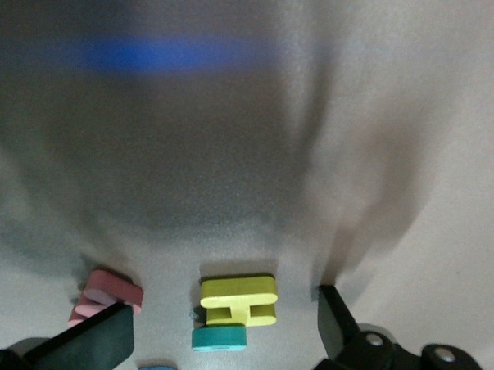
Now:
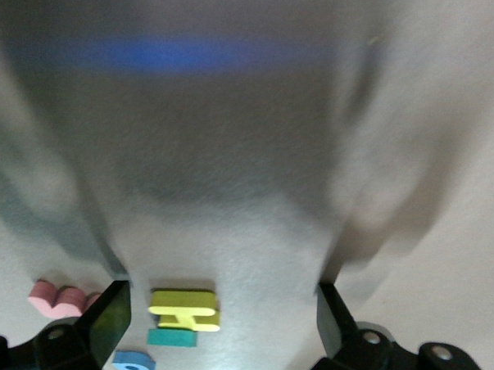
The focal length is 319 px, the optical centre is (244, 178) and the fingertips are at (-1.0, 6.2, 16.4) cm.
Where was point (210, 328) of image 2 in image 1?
[266, 320]
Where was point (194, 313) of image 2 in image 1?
[252, 303]
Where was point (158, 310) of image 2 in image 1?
[210, 303]
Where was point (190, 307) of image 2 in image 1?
[248, 294]
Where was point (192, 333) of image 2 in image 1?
[245, 329]
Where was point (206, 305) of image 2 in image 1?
[267, 291]
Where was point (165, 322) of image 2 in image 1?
[215, 318]
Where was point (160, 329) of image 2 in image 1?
[208, 327]
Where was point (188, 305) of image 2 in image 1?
[246, 293]
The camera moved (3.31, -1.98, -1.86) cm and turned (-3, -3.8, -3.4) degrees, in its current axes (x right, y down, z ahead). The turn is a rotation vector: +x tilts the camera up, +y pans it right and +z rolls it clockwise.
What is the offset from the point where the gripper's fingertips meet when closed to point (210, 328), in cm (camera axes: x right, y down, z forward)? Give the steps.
Match in image 1: (266, 320)
Lens distortion: small
Corrected for the turn = (266, 320) rotated by (3, 3.8, 3.4) degrees = (279, 303)
Parallax in x = 279 - 210 = 69 px
Pixels from centre = 279 - 244 = 35 px
Depth = (focal length * move right - pixels from centre * move ahead) / parallax = (319 * 3.31 - 35 * (-1.86)) / 69 = (1055.89 - (-65.1)) / 69 = 1120.99 / 69 = 16.2 cm
Right of the camera = (x - centre x) * depth / focal length = (210 - 244) * 16.2 / 319 = -1.7 cm
Down from the camera = (y - centre y) * depth / focal length = (328 - 178) * 16.2 / 319 = 7.6 cm
From the fingertips = (right, down, depth) - fingertips = (-1.7, 7.6, 16.2) - (-1.0, 6.2, 16.4) = (-0.7, 1.4, -0.2) cm
Between the fingers? maybe
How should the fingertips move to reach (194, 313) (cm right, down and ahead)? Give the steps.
Match in image 1: (252, 303)
Lens distortion: small
Corrected for the turn = (252, 303) rotated by (3, 3.8, 3.4) degrees = (266, 285)
Parallax in x = 266 - 194 = 72 px
Pixels from centre = 266 - 244 = 22 px
Depth = (focal length * move right - pixels from centre * move ahead) / parallax = (319 * 3.31 - 22 * (-1.86)) / 72 = (1055.89 - (-40.92)) / 72 = 1096.81 / 72 = 15.2 cm
Right of the camera = (x - centre x) * depth / focal length = (194 - 244) * 15.2 / 319 = -2.4 cm
Down from the camera = (y - centre y) * depth / focal length = (313 - 178) * 15.2 / 319 = 6.4 cm
From the fingertips = (right, down, depth) - fingertips = (-2.4, 6.4, 15.2) - (-1.0, 6.2, 16.4) = (-1.4, 0.2, -1.2) cm
Between the fingers? yes
